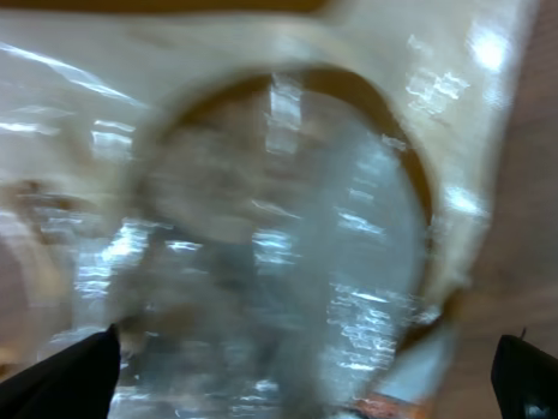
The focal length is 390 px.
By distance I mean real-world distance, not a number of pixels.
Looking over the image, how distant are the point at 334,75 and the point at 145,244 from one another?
0.071 m

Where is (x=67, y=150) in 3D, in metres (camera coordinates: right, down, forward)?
(-0.060, -0.017, 0.115)

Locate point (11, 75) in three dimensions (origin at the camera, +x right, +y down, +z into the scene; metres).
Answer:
(-0.073, -0.037, 0.111)

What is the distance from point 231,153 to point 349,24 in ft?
0.141

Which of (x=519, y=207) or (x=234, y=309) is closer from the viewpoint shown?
(x=519, y=207)

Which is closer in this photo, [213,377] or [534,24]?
[534,24]

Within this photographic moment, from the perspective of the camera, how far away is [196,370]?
0.123 metres

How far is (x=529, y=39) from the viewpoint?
0.268 ft

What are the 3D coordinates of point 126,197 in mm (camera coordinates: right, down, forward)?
(-43, -3, 114)

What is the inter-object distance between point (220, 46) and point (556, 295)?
0.109m

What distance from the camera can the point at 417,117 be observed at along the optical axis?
0.092 meters

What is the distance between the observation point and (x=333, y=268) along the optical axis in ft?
0.354

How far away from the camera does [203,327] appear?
0.387 feet

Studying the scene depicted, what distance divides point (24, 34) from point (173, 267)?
73 millimetres

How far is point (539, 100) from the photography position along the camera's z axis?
3.35 inches

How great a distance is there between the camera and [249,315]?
0.374 ft

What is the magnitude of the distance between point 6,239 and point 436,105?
0.443ft

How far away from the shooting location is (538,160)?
8.9cm

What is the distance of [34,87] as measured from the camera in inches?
4.35

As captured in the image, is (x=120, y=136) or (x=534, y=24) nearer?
(x=534, y=24)

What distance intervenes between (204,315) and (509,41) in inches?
4.16
